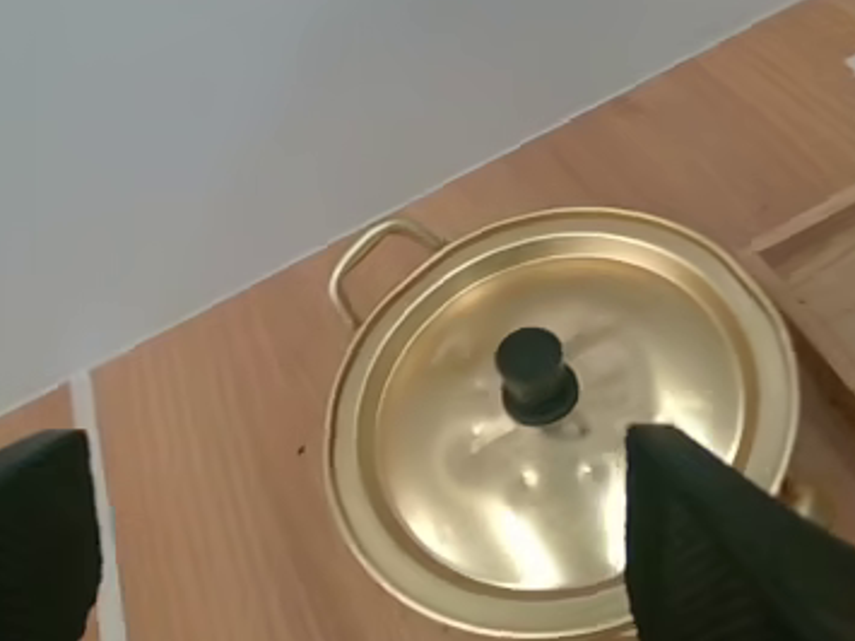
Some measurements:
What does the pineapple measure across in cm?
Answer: Not visible.
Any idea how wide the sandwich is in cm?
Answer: Not in this picture.
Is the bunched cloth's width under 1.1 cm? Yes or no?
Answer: Bunched cloth not found.
